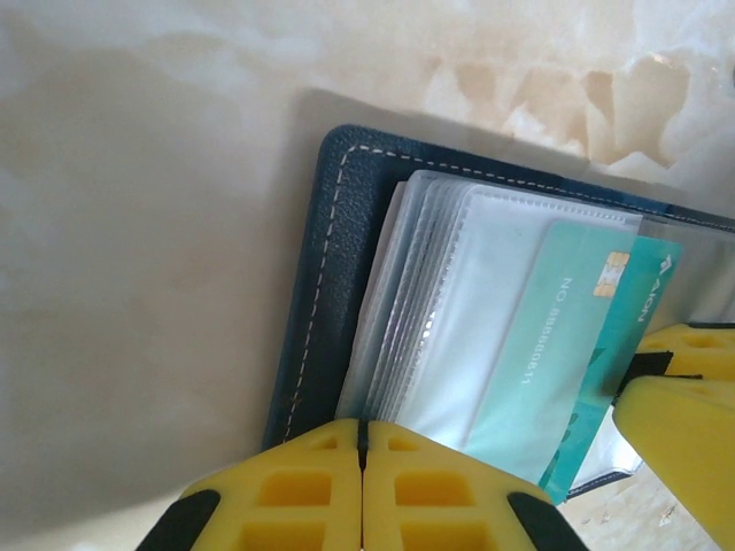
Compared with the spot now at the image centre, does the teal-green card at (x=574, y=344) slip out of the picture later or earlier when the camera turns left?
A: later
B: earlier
B: earlier

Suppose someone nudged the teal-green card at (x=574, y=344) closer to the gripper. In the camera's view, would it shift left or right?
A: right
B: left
B: left

